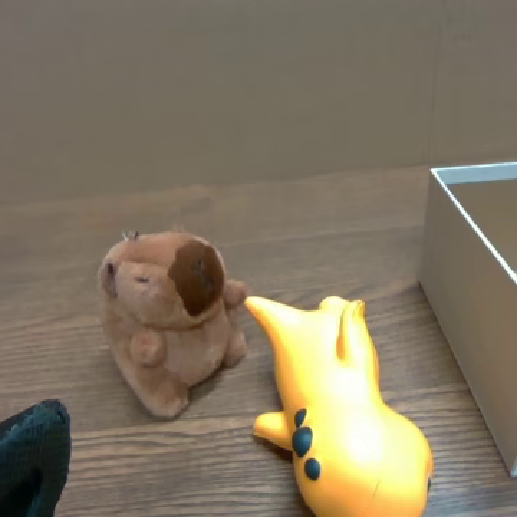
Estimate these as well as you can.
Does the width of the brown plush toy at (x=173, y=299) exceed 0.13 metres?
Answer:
No
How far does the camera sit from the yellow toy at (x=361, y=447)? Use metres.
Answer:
Estimated at 0.200 metres.
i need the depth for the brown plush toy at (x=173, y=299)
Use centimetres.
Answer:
25.9 centimetres, roughly.
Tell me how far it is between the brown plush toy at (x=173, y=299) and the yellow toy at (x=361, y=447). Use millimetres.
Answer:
Looks like 128 millimetres.
